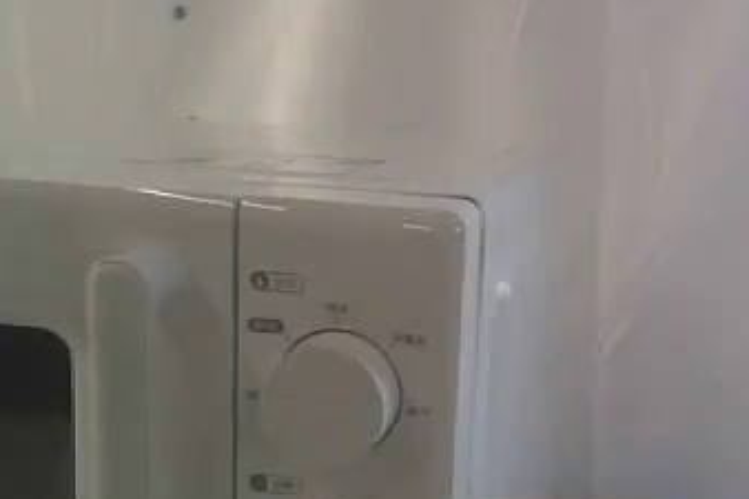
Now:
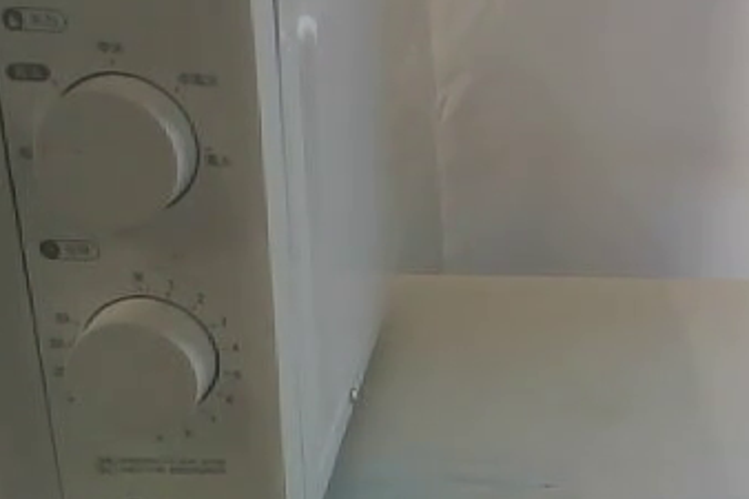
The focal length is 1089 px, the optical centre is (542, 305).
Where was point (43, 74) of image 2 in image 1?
[278, 328]
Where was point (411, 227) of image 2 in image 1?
[566, 456]
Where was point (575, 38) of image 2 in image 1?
[738, 286]
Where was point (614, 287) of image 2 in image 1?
out of view
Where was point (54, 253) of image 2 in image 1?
[262, 486]
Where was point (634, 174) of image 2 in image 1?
out of view
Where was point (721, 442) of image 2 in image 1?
out of view
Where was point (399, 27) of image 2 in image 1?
[571, 269]
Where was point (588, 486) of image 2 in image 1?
out of view
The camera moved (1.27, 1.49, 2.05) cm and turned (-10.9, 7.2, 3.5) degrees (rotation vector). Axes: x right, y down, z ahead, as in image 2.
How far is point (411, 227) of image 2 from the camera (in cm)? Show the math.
Match in image 1: (566, 456)
Lens distortion: small
Without the rotation = (566, 456) rotated by (10.9, -7.2, -3.5) degrees = (432, 250)
Parallax in y = 250 - 227 = 23 px
Pixels from centre = 250 - 305 = -55 px
Depth = (focal length * move down - pixels from centre * move ahead) / parallax = (1089 * 1.49 - (-55) * 2.05) / 23 = (1622.61 - (-112.75)) / 23 = 1735.36 / 23 = 75.5 cm
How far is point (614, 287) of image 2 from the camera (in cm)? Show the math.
Match in image 1: out of view, so can't triangulate
Depth ~ 75.6 cm
